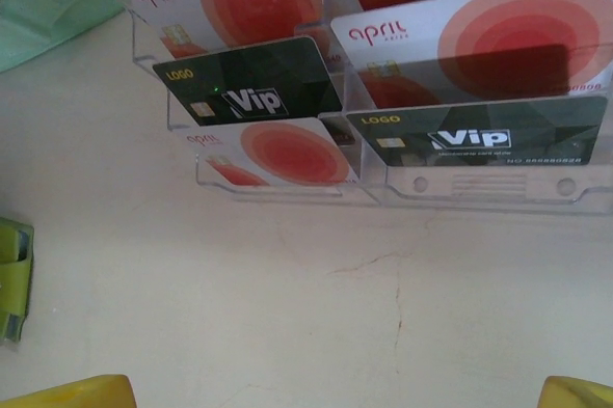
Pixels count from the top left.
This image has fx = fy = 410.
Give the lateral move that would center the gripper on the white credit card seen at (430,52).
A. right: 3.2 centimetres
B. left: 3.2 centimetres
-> A
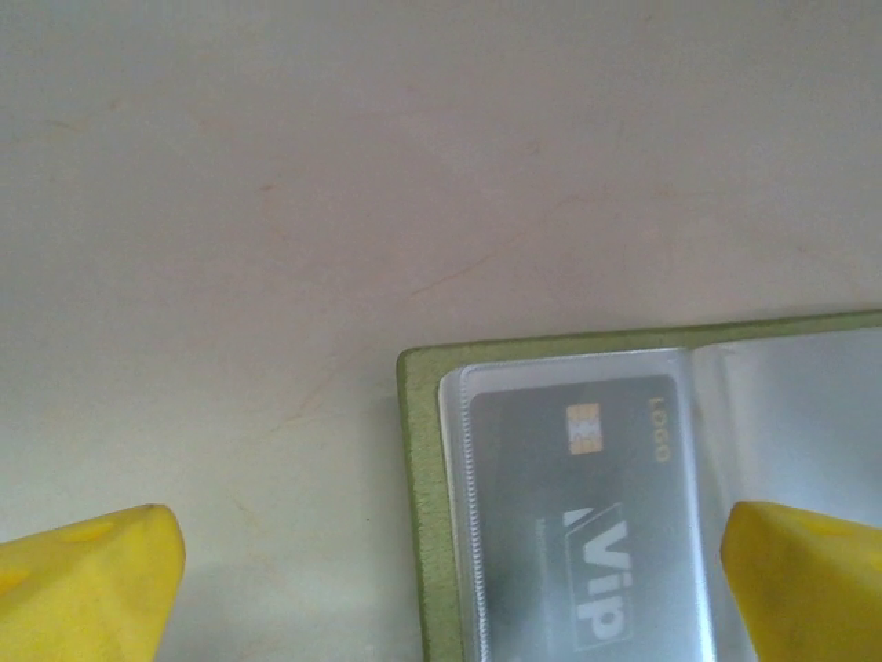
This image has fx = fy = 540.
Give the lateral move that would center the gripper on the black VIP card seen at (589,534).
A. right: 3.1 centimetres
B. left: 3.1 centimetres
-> A
